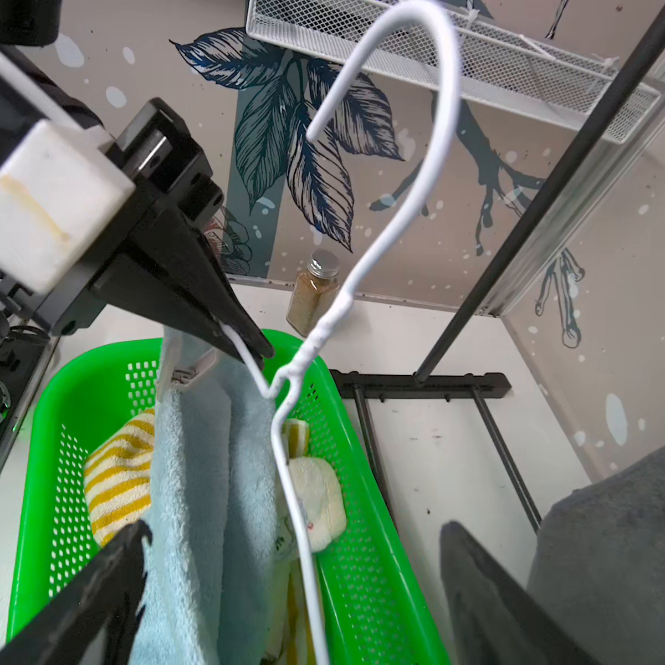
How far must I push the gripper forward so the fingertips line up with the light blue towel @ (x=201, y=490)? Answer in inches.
4.4 in

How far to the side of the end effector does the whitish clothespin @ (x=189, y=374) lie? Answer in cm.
Left: 6.6 cm

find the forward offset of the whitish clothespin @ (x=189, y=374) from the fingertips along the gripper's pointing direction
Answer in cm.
13.4 cm

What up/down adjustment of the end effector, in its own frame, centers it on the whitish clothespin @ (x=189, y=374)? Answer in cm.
Down: 4.0 cm

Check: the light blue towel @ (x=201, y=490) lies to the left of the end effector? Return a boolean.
True

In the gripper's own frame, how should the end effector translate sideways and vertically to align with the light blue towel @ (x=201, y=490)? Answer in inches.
Left: 2.4 in, down: 4.4 in

